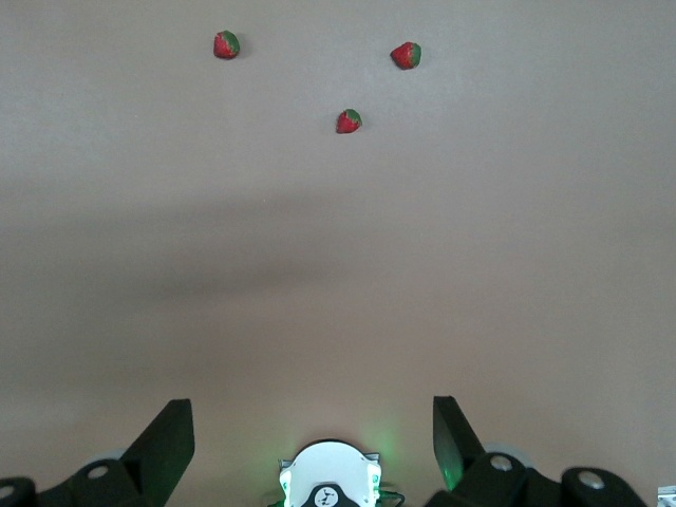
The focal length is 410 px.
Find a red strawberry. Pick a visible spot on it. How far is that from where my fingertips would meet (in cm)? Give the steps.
Where the fingertips would meet: pixel (313, 403), depth ≈ 16.4 cm
Red strawberry: pixel (349, 121), depth ≈ 57.5 cm
Forward = object depth − fingertip depth = 57.5 − 16.4 = 41.1 cm
Right of the fingertips ≈ 2.3 cm
Down from the fingertips ≈ -24.7 cm
Distance = √(forward² + right² + down²) = √(41.1² + 2.3² + (-24.7)²) = 48.0 cm
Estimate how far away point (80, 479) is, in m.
0.101
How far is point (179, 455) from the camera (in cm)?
13.8
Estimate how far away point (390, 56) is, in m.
0.566
